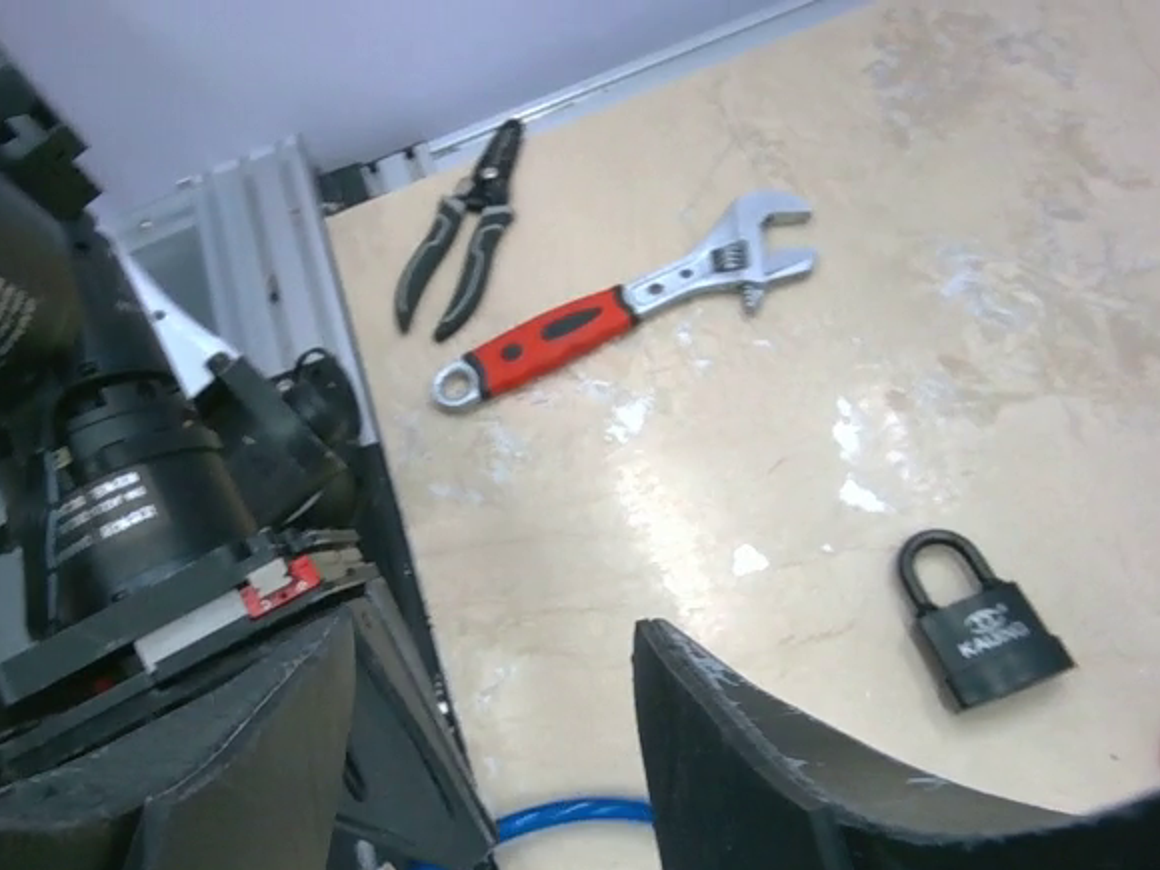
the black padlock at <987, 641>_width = 5 centimeters
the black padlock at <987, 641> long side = 9 centimeters
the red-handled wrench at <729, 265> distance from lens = 53 centimeters
